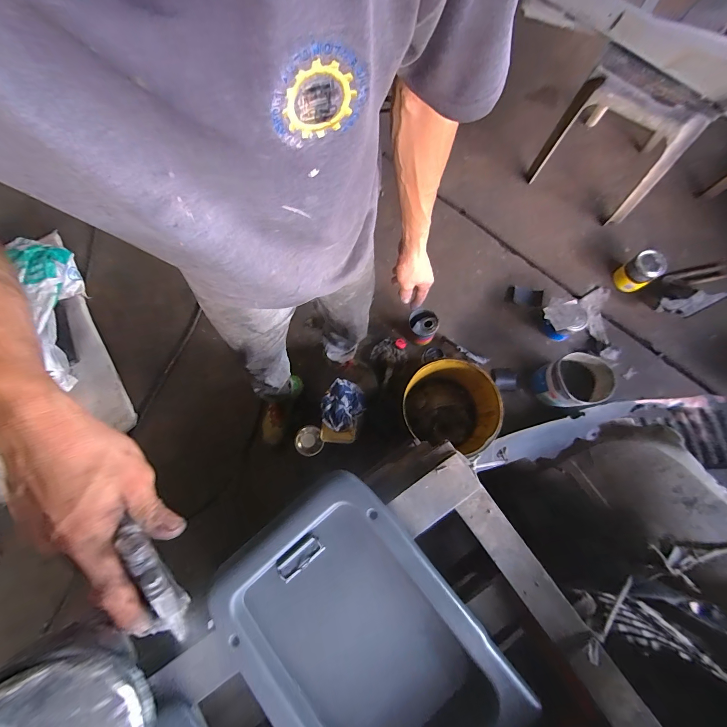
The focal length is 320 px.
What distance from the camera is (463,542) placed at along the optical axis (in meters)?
0.77

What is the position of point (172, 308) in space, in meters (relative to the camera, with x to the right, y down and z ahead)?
(-0.772, -0.222, 1.315)

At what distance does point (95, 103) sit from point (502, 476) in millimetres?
786

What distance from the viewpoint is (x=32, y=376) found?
8.60 inches

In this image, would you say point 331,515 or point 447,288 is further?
point 447,288

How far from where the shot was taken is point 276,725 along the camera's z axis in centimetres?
42.6

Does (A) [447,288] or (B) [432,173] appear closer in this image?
(B) [432,173]

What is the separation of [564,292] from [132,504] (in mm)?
1394

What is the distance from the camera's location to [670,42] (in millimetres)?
951

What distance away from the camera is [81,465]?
21.1 cm

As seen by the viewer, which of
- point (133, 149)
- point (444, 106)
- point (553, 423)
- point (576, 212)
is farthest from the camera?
point (576, 212)

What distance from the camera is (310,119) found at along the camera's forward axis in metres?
0.20

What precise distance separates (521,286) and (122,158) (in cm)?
130.4

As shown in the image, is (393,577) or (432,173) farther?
(393,577)

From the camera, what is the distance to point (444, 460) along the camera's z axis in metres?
0.52

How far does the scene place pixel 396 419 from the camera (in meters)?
1.14

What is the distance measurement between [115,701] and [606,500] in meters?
0.67

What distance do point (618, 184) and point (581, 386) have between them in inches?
32.43

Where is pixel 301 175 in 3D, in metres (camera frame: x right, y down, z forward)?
(-0.046, -0.139, 0.240)

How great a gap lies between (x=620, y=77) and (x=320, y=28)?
4.201 feet

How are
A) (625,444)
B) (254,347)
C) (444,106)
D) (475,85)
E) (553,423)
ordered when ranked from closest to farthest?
(475,85), (444,106), (625,444), (254,347), (553,423)

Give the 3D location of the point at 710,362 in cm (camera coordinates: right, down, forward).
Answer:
(119.1, -0.4, 111.3)

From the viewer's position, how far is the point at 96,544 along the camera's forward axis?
0.676 feet
